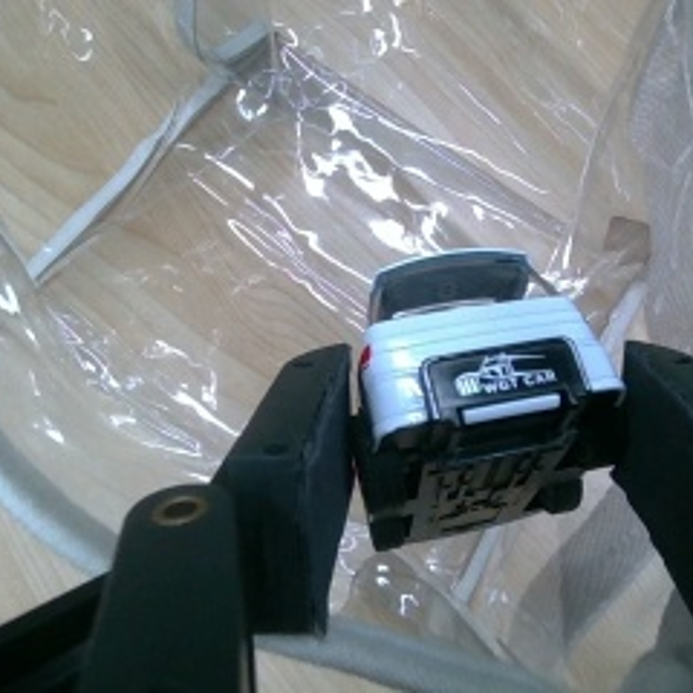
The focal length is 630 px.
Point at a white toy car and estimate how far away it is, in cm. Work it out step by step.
Pixel: (489, 379)
Opposite edges: (362, 412), (608, 360)
Apparent span = √((608 - 362)² + (412 - 360)²) = 251 px
Physical span ≈ 3.7 cm
Distance from the camera = focal length · physical span / apparent span = 630 · 3.7 / 251 = 9.3 cm
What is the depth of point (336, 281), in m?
0.301
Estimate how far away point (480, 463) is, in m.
0.091
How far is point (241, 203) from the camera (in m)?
0.307
